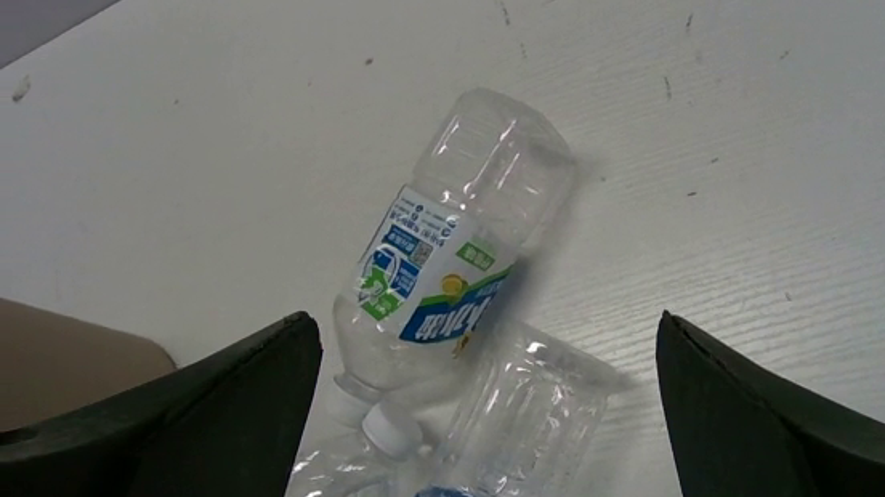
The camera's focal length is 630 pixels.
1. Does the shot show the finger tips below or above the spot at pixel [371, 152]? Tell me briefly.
The finger tips appear below the spot at pixel [371, 152] in the shot.
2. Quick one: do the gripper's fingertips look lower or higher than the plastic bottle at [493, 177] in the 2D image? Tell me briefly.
In the 2D image, the gripper's fingertips appear lower than the plastic bottle at [493, 177].
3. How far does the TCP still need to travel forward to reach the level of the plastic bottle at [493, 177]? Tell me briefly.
Estimated 15.7 centimeters.
